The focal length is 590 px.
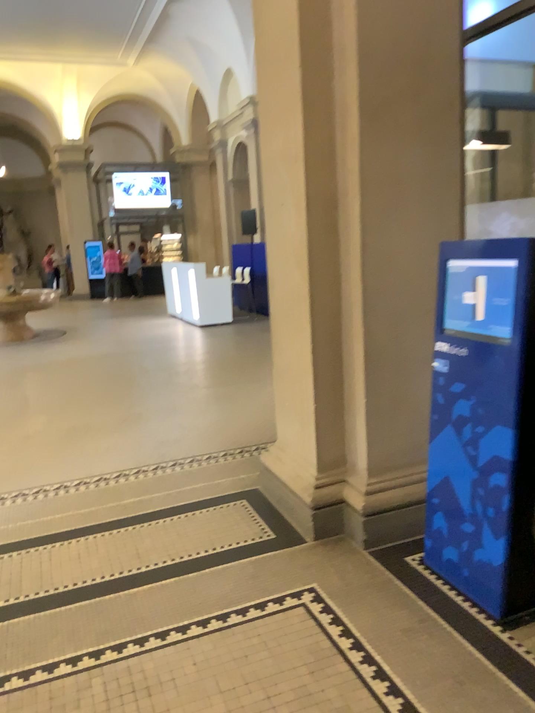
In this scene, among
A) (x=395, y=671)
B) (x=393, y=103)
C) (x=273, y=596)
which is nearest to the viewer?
(x=395, y=671)

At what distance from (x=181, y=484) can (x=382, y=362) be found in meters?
1.56

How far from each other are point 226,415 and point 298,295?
2.21m

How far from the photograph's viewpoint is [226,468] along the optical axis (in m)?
3.86

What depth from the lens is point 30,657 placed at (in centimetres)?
214

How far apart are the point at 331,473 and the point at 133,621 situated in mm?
1131

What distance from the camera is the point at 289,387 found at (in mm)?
3094

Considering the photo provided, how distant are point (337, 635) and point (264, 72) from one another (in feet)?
8.24

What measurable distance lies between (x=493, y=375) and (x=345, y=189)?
1037 mm

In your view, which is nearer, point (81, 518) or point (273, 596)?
point (273, 596)

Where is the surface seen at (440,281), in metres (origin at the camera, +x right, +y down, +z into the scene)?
(0.70, -0.30, 2.42)

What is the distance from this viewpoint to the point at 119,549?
2.90m

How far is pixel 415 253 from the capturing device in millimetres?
2742

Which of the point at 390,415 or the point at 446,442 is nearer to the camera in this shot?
the point at 446,442

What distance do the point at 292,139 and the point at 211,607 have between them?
2101 mm

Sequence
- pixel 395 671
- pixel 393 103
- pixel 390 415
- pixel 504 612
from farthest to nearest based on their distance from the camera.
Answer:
pixel 390 415
pixel 393 103
pixel 504 612
pixel 395 671

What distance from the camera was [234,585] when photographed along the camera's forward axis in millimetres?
2523

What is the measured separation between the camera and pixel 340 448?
292 centimetres

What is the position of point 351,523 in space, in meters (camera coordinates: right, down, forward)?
(0.39, 0.81, 2.82)

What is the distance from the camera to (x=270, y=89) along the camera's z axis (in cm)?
285

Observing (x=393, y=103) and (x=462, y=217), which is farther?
(x=462, y=217)

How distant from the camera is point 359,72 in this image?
98.8 inches

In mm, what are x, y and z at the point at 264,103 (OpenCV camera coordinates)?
(-19, -1230, 2891)
